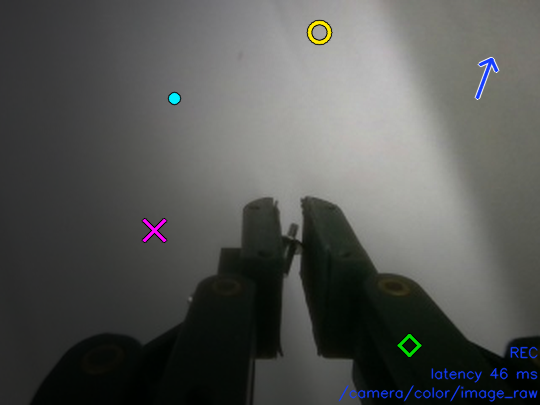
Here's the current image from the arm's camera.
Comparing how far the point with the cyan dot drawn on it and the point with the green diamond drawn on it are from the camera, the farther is the point with the cyan dot drawn on it.
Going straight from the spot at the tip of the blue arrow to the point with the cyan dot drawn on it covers 126 mm.
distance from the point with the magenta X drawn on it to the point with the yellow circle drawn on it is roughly 101 mm
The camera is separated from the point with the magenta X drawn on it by 137 mm.
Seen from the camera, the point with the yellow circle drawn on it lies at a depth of 147 mm.
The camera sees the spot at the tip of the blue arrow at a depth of 148 mm.
